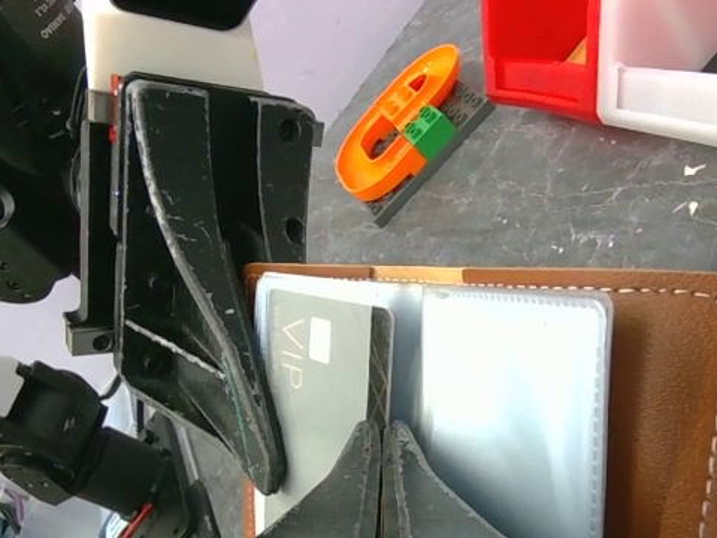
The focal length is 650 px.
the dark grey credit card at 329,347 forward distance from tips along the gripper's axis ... 3 centimeters
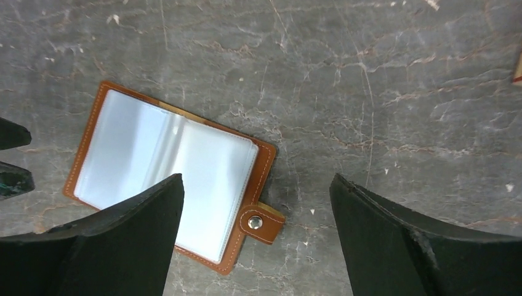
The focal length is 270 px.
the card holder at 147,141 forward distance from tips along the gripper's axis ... 5 centimeters
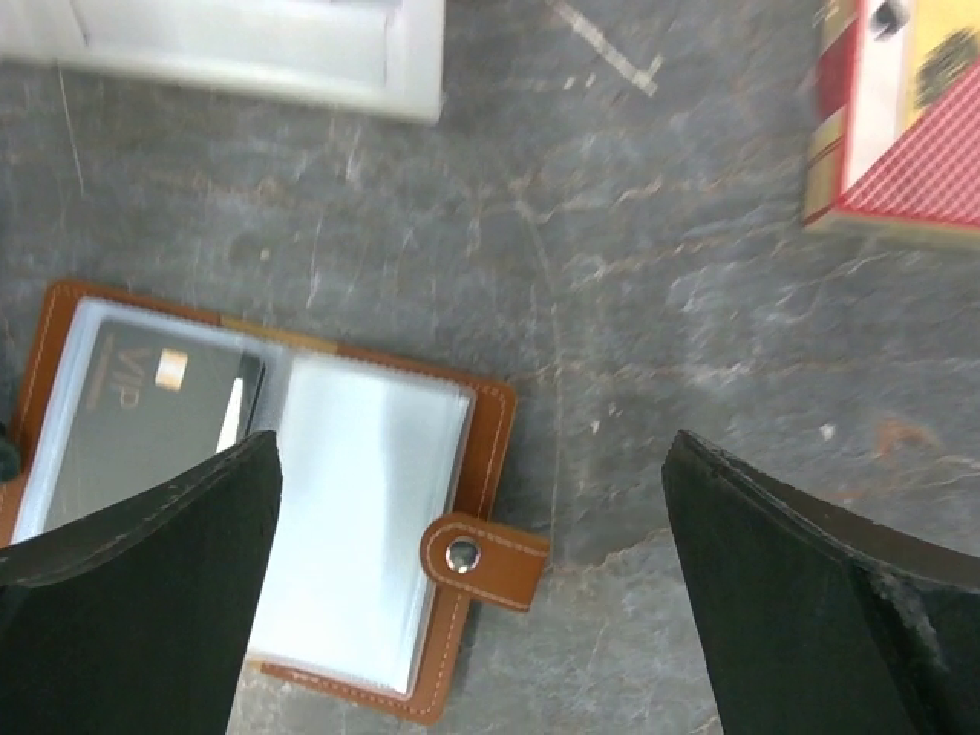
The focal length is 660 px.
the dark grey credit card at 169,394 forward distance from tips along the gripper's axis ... 5 centimeters
